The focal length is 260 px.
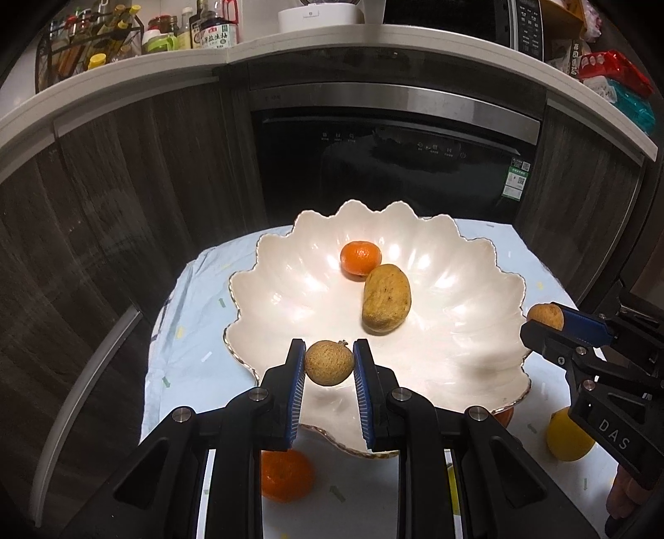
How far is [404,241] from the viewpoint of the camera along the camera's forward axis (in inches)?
12.11

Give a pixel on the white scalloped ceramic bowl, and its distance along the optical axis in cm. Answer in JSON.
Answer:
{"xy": [291, 299], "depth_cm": 26.4}

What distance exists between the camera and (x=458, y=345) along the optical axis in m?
0.23

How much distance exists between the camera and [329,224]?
0.986 feet

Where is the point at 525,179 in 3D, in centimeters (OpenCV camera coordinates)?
(37.9, -19.8, 35.3)

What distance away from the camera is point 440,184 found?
1.451 feet

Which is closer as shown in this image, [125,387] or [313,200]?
[125,387]

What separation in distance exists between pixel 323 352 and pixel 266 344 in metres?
0.12

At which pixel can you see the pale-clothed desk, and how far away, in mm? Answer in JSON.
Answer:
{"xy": [191, 344], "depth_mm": 239}

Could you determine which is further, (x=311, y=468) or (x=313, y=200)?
(x=313, y=200)

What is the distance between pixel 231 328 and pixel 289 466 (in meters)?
0.11

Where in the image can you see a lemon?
[567, 435]

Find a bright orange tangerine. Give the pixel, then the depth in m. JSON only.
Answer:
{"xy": [360, 258], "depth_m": 0.274}

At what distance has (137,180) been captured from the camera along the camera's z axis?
0.30 m

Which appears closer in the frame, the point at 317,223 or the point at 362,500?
the point at 362,500

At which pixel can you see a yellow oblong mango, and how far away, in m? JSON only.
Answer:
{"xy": [387, 299], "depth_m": 0.237}

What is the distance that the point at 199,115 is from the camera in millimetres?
373

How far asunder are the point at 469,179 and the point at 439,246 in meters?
0.24

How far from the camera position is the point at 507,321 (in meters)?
0.20

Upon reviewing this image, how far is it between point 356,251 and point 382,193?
287mm

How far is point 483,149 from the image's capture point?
357mm

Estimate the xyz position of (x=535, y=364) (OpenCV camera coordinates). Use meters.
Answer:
(0.230, 0.092, 0.205)

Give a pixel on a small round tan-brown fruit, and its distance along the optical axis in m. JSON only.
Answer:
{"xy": [329, 363], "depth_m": 0.105}
